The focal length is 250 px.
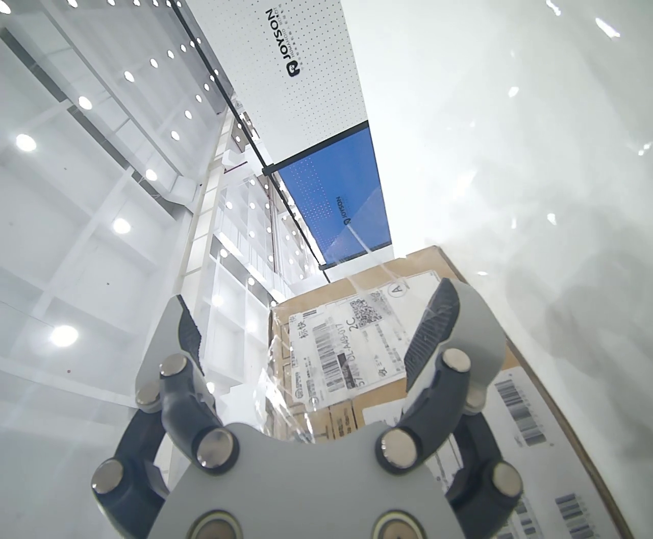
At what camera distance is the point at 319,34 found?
63.44 inches

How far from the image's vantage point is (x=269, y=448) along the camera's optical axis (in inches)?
2.47

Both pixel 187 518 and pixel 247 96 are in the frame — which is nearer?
pixel 187 518

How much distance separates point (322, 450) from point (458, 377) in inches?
1.71

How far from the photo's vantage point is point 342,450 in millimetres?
63

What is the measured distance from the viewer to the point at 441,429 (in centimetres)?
6.5

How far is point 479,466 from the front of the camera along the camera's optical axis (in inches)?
2.65

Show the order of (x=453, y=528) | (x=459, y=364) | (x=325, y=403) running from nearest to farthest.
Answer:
(x=453, y=528) → (x=459, y=364) → (x=325, y=403)

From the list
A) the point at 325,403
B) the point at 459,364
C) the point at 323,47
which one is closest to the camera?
the point at 459,364

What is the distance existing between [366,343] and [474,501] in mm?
124

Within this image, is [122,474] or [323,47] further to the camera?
[323,47]

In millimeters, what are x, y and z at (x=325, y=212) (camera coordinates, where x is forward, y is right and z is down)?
(2595, 19, -605)

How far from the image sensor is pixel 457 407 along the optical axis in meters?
0.07

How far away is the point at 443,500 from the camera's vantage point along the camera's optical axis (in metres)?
0.05

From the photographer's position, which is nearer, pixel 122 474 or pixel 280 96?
pixel 122 474

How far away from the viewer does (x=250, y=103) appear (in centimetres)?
182.8

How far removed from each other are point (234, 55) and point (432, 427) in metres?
2.25

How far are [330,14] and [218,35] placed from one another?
764 mm

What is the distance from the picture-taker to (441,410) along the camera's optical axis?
0.221ft

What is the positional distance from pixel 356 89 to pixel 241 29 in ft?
3.00

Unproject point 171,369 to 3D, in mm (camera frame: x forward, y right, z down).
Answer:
(84, -52, 34)

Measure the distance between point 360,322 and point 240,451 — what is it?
5.70 inches

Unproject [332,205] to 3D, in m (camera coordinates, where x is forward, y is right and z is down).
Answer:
(2.566, 0.099, -0.669)
